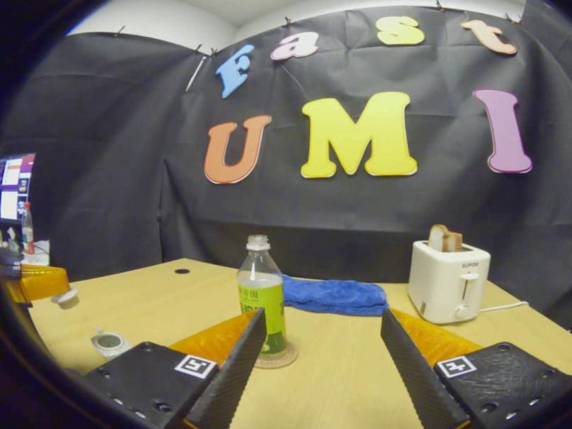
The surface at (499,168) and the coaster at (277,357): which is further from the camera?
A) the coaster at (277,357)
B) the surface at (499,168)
B
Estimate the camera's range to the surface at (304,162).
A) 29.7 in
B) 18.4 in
A
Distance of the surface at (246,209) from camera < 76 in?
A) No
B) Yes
B
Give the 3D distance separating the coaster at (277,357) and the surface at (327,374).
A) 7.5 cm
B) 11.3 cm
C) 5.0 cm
A
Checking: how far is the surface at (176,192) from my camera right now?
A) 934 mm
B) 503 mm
A
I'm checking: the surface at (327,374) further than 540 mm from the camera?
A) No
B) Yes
A
